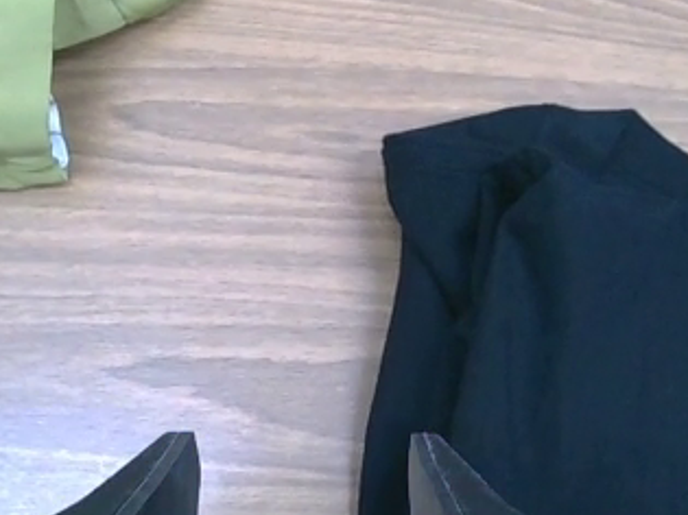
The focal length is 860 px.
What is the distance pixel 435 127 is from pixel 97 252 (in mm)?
128

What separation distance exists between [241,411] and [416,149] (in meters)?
0.109

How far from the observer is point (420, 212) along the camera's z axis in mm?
296

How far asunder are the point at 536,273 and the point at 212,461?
0.122m

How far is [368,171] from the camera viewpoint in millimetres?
317

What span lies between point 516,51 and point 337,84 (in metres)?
0.072

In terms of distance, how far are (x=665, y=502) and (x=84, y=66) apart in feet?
0.813

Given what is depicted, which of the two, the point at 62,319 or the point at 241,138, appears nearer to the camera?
the point at 62,319

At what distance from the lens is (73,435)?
27.7 centimetres

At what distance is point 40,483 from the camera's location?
27.1 cm

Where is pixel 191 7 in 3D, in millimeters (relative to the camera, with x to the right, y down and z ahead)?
(-57, -92, 327)

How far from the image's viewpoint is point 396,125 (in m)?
0.324

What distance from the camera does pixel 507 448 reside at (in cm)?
25.1

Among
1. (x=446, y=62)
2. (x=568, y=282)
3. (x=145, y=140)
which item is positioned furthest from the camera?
(x=446, y=62)

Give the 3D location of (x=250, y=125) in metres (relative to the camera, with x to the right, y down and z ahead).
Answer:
(-0.034, -0.047, 0.317)

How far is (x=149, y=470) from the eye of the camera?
12.2 cm

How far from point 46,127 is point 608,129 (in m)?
0.197

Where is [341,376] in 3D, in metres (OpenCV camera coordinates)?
(-0.001, 0.041, 0.294)

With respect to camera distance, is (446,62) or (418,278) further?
(446,62)

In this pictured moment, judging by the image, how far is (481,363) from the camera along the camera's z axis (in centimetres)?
25.4

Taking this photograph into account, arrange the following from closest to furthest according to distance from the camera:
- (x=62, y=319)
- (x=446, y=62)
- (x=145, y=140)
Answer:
(x=62, y=319), (x=145, y=140), (x=446, y=62)

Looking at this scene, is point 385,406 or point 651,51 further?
point 651,51

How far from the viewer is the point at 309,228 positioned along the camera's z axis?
0.308 metres
